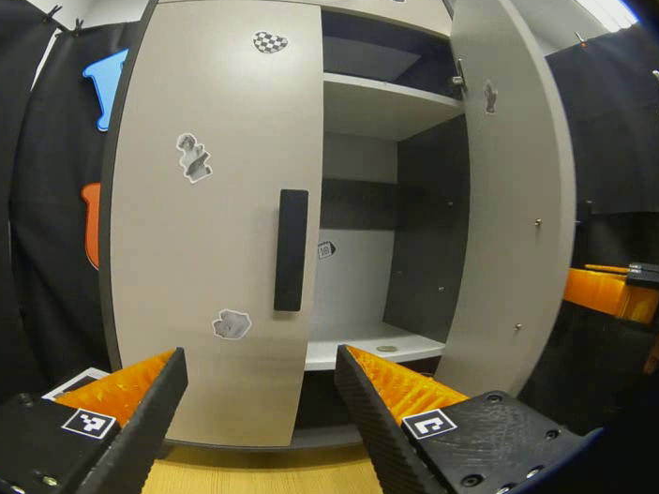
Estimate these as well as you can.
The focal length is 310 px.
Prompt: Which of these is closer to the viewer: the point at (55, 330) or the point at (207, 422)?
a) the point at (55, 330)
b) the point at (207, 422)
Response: b)

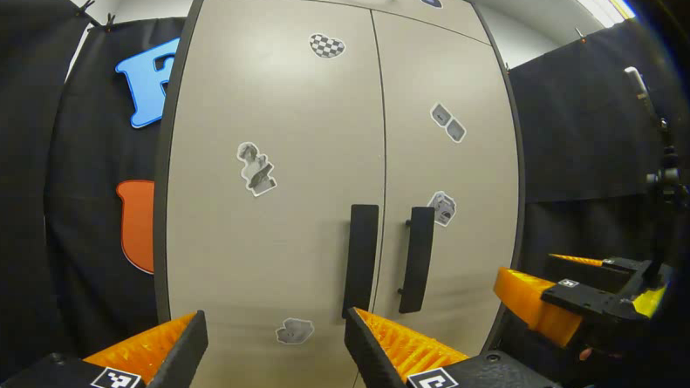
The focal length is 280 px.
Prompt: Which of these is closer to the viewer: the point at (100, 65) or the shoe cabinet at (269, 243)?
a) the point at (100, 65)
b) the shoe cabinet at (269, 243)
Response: b)

